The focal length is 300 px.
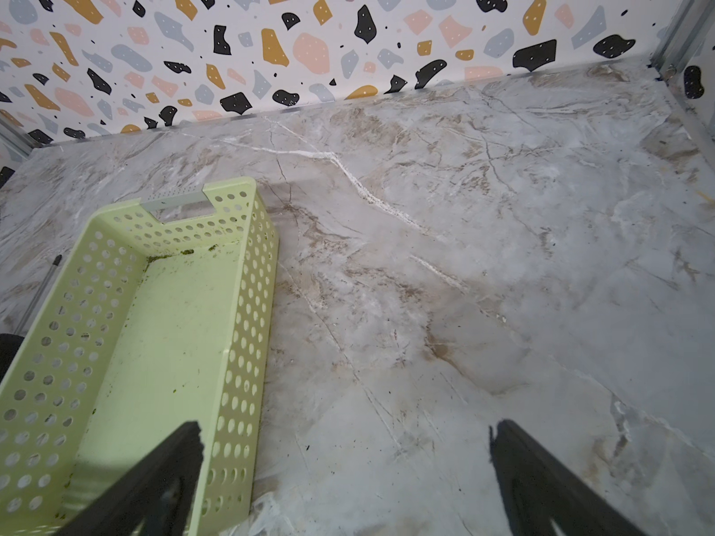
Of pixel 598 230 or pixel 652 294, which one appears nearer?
pixel 652 294

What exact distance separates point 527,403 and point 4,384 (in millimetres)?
432

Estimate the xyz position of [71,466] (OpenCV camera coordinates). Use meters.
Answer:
(-0.275, 0.179, 0.283)

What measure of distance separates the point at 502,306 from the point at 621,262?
0.11 meters

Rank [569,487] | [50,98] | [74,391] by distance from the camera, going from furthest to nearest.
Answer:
1. [50,98]
2. [74,391]
3. [569,487]

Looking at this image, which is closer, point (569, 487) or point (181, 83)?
point (569, 487)

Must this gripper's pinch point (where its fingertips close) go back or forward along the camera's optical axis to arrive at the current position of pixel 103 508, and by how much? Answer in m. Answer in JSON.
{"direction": "back", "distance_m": 0.034}

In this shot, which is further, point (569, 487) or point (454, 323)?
point (454, 323)

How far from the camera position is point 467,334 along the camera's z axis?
27.6cm

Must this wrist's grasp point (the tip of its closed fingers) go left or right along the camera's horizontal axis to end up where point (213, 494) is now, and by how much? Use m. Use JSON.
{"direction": "left", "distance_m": 0.091}

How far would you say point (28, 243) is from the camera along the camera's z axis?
47.1 cm

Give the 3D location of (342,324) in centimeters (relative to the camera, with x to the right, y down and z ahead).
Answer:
(-1.6, 5.4, 30.3)

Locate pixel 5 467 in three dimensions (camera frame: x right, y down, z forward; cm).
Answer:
(-28.9, 15.4, 23.9)

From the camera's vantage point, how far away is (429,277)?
310mm

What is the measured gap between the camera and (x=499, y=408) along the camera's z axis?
24.4cm

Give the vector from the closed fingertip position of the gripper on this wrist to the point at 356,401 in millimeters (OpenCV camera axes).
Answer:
(3, 61, 172)

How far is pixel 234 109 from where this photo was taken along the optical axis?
1.827ft

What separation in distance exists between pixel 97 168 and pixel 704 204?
2.785ft

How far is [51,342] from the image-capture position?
0.28 m

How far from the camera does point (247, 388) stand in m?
0.25

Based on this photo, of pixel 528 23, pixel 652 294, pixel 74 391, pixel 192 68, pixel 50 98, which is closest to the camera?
pixel 652 294

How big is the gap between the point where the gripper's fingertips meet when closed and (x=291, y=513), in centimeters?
19.9

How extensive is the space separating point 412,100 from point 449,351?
354mm

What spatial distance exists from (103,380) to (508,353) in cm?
41.4

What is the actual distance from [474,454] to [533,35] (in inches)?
19.52

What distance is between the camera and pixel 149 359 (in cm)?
32.3

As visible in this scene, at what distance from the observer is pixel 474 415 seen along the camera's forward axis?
9.65 inches
